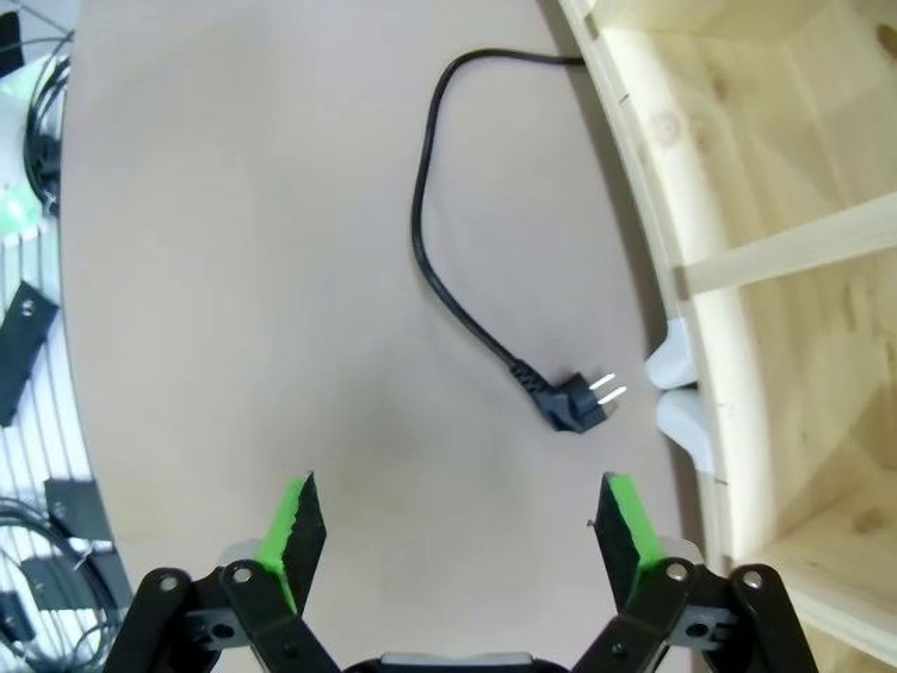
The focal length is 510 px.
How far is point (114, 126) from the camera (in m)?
0.30
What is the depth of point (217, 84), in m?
0.31
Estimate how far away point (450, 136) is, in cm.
33.3
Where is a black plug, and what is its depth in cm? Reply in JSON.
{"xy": [575, 405], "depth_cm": 30.2}
